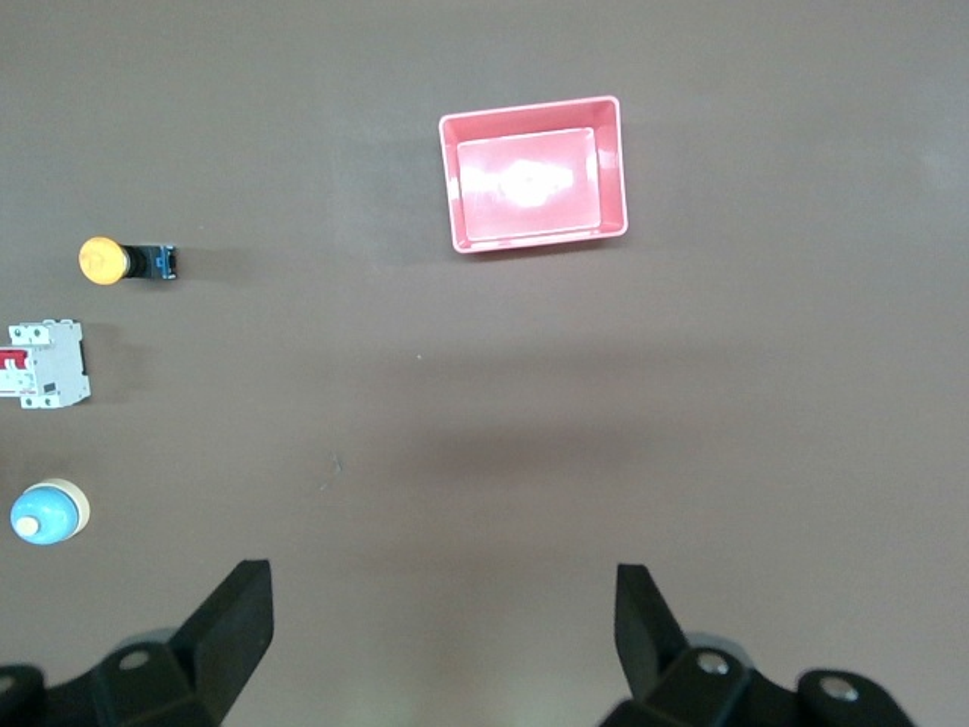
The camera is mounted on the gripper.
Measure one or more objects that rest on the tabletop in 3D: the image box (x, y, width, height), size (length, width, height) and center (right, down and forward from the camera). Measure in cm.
- pink plastic tray: [439, 97, 189, 156]; [14.8, 11.3, 5.1]; [4.1, -16.1, 51.6] cm

